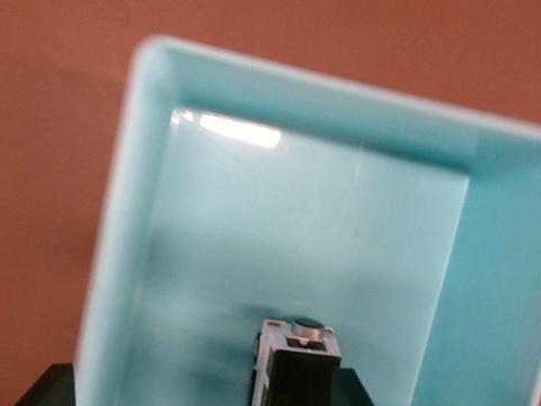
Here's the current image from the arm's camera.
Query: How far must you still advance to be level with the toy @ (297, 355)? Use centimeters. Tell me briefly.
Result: 10.1 cm.
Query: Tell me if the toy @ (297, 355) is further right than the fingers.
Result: yep
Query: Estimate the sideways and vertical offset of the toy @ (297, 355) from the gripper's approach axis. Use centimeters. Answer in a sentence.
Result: You'd move 4.9 cm right and 3.6 cm down.
